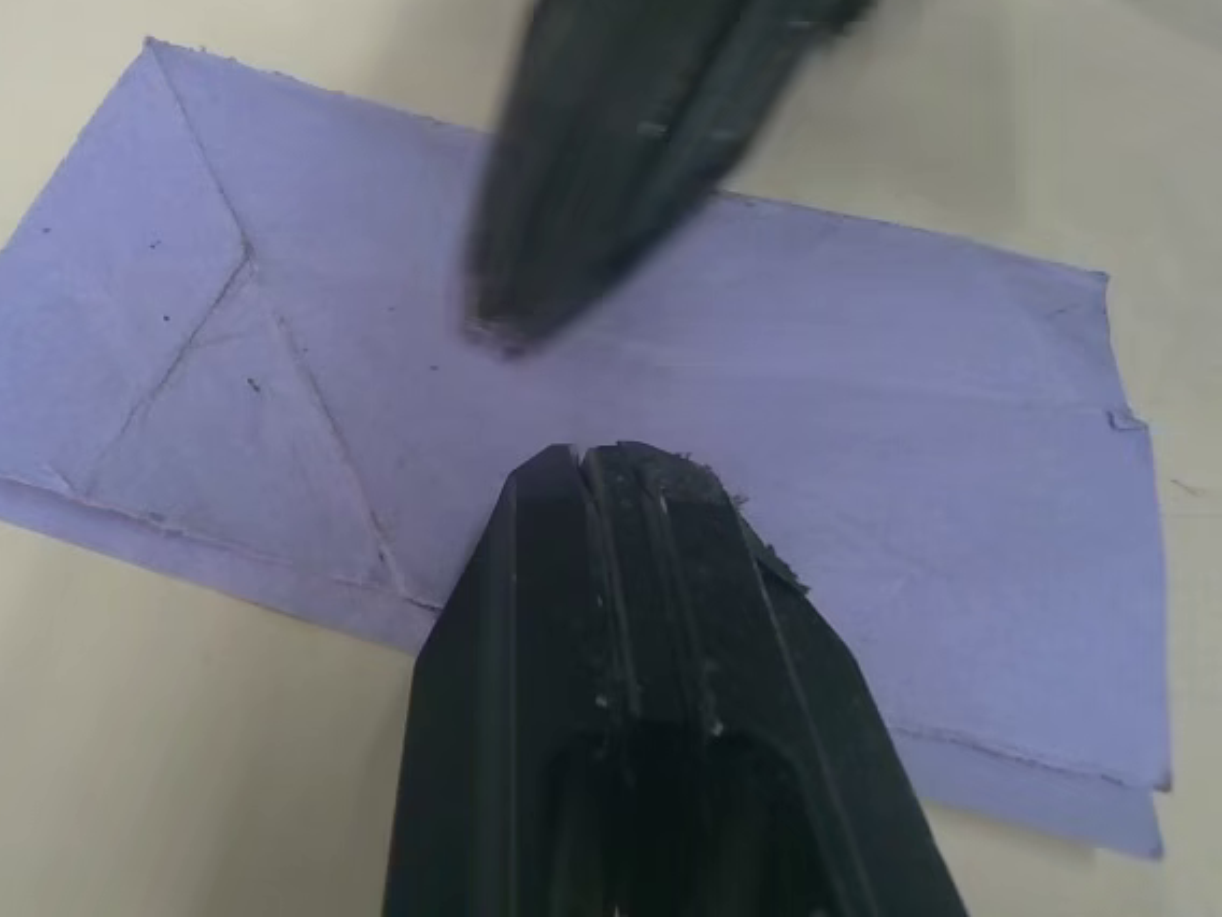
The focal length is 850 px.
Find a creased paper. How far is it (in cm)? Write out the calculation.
Location: (171, 345)
Opposite edges: (1, 253), (1164, 578)
Apparent size = √((1164 − 1)² + (578 − 253)²) = 1208 px
Physical size ≈ 14.4 cm
Depth = focal length × physical size ÷ apparent size = 850 × 14.4 ÷ 1208 = 10.1 cm
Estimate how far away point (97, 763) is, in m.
0.084
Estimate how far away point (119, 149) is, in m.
0.115
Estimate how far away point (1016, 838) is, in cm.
8.2
